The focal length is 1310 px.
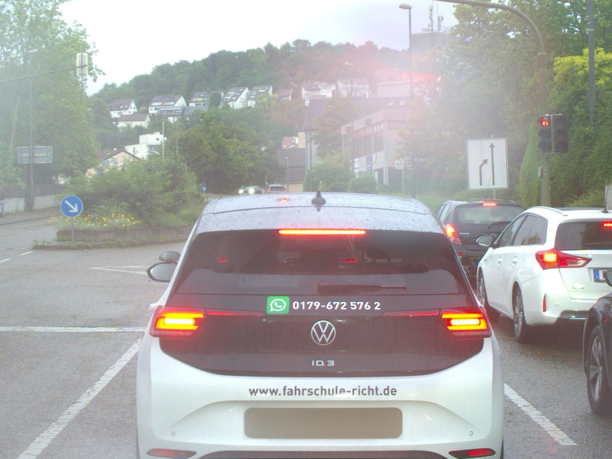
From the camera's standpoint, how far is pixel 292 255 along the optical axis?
5.81 metres

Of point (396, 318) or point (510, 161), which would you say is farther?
point (510, 161)

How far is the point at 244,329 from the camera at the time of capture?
581 centimetres

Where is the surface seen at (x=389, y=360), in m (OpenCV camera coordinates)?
(0.37, 0.57, 5.77)

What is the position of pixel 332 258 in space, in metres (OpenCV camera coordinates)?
(0.12, 0.13, 5.85)

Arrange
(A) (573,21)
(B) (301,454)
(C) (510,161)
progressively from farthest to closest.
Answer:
(A) (573,21)
(C) (510,161)
(B) (301,454)

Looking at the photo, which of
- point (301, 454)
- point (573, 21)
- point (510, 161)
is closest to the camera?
point (301, 454)

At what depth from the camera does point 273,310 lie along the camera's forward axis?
19.0 feet

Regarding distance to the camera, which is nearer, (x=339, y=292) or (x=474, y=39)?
(x=339, y=292)

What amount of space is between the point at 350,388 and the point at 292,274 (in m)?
0.56

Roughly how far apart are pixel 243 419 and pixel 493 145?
3592cm

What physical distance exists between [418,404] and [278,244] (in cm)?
96

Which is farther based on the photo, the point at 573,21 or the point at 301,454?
the point at 573,21

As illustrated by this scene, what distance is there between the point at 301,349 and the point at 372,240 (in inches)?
23.0

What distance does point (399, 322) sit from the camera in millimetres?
5807

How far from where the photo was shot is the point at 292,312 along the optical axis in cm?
579

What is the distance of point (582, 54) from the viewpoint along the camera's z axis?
54.6 meters

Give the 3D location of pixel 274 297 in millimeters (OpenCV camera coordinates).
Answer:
(-139, 298, 5846)

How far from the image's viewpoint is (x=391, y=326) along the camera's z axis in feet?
19.1

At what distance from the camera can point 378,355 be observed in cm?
581

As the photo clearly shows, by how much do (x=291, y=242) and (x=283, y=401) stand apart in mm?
716

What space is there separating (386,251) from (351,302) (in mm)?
285

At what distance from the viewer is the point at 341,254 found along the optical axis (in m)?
5.85
